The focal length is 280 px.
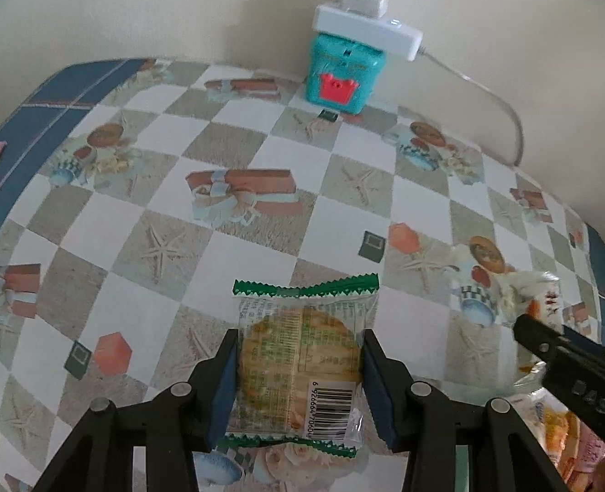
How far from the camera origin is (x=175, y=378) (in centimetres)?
15.1

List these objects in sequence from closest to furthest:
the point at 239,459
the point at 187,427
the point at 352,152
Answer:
1. the point at 187,427
2. the point at 239,459
3. the point at 352,152

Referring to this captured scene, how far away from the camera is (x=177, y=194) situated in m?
0.22

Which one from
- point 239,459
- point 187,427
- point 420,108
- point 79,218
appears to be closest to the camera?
point 187,427

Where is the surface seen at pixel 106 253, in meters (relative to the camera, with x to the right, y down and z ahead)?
(-0.153, 0.003, 0.181)

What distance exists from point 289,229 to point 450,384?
0.18 meters

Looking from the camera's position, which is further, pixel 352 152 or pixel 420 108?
pixel 420 108

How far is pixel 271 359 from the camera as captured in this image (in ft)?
0.32

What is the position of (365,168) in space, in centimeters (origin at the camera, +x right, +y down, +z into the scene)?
(6.2, -7.6, 26.4)

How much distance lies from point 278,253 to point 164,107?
233 mm

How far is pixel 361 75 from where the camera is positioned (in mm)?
256

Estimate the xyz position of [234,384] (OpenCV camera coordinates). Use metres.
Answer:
(-0.024, 0.048, 0.088)

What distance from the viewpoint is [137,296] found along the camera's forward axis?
171 millimetres

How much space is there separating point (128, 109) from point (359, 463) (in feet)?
1.38

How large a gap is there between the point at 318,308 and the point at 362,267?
0.11 metres

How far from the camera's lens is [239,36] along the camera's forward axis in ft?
1.00

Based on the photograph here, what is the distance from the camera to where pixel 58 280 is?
0.529 feet

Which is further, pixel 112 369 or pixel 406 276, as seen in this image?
pixel 406 276

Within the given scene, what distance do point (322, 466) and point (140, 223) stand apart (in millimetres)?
222

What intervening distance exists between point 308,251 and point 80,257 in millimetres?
187

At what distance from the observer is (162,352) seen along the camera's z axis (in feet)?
0.52

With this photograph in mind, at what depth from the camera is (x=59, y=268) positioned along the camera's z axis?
166 mm

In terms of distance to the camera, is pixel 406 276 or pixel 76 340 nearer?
pixel 76 340
